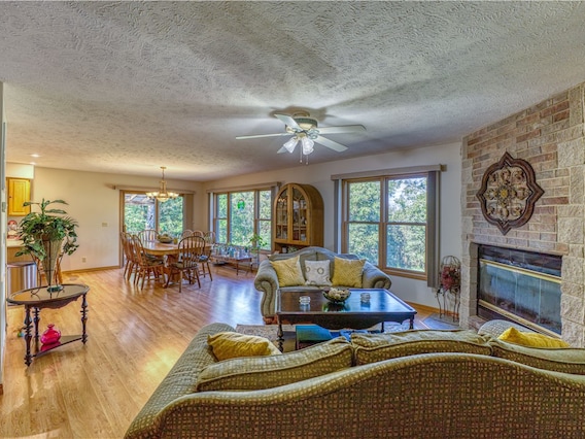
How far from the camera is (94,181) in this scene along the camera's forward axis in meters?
6.76

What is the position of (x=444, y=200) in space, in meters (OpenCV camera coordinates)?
(2.17, -0.27, 4.08)

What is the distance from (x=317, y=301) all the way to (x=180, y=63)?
238 cm

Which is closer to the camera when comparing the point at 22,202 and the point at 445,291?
the point at 445,291

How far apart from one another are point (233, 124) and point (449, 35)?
216 cm

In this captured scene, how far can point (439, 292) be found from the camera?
4.08 meters

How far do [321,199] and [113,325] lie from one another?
3.80m

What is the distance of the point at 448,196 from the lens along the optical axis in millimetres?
4033

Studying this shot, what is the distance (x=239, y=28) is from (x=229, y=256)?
6104 mm

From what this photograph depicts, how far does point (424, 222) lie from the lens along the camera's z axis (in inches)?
170

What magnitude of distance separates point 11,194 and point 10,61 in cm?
535

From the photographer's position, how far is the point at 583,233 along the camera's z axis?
2.12m

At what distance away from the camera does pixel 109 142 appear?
13.1ft

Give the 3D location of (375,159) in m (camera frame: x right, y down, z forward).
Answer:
(1.38, -1.00, 4.76)

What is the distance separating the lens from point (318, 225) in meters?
5.45

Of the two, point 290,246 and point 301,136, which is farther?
point 290,246

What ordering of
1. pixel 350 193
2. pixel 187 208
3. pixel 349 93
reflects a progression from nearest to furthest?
pixel 349 93, pixel 350 193, pixel 187 208

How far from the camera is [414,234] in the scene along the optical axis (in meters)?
4.44

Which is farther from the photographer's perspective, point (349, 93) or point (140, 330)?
point (140, 330)

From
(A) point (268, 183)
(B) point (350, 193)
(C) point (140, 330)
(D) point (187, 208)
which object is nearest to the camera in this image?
(C) point (140, 330)

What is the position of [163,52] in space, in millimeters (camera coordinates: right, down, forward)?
(-784, -1018, 1749)

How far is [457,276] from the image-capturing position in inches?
150

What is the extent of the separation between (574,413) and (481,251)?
272cm
